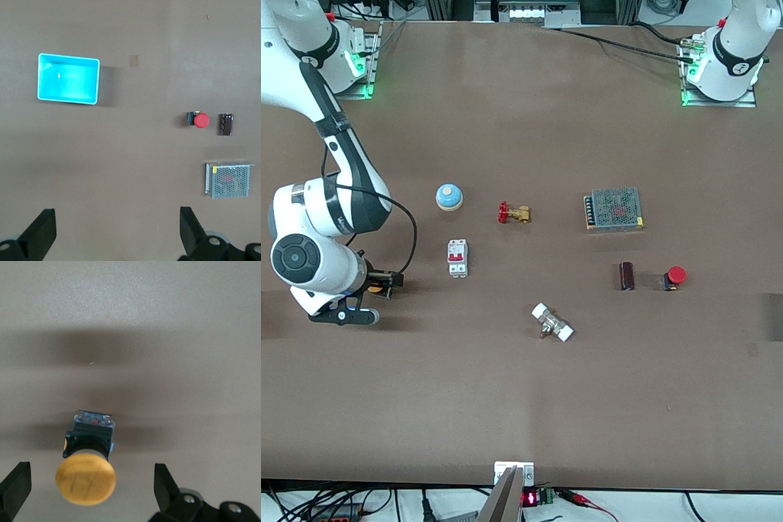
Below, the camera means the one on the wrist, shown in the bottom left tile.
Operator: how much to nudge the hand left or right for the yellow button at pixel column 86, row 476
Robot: It's 0.3 cm left.
